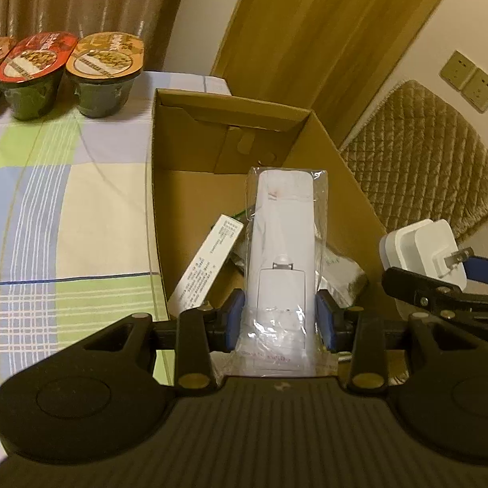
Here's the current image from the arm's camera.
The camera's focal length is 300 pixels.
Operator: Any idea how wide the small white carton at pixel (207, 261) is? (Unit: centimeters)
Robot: 2.6
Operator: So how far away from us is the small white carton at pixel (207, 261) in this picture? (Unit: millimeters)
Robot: 254
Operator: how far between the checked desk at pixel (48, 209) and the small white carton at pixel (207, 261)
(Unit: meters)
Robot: 0.224
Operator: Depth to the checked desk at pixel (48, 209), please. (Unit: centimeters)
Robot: 27.8
